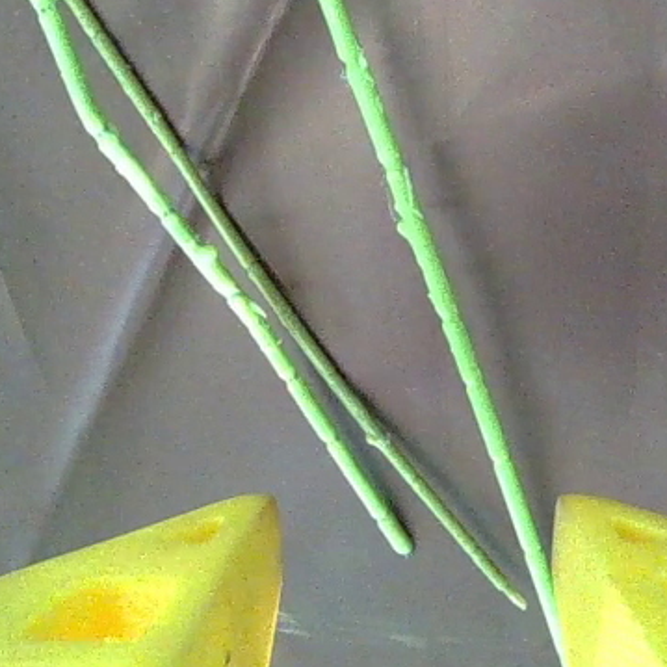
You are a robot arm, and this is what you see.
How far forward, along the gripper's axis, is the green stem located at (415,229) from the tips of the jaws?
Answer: 86 mm
